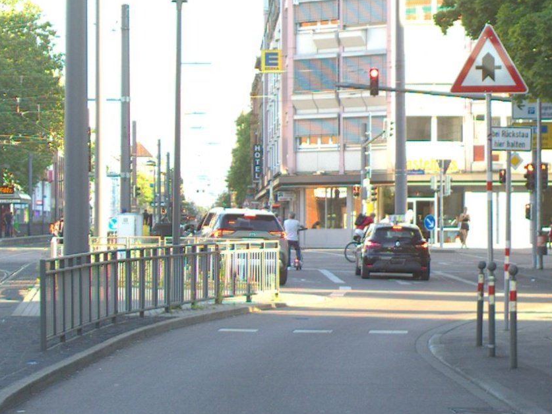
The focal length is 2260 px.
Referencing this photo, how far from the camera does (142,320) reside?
29869 millimetres

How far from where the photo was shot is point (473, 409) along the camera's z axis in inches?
713

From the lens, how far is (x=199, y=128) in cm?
3328

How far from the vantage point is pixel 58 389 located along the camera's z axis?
19775 mm

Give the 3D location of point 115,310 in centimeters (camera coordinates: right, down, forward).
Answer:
(-196, 125, 2754)

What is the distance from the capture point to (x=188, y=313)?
1245 inches

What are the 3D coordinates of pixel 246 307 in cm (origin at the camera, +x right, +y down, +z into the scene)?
(-43, 149, 3366)

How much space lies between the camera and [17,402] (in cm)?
1727

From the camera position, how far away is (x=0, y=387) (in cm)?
1849

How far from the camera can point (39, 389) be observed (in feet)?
61.4

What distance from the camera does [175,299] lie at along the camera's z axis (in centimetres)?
3135
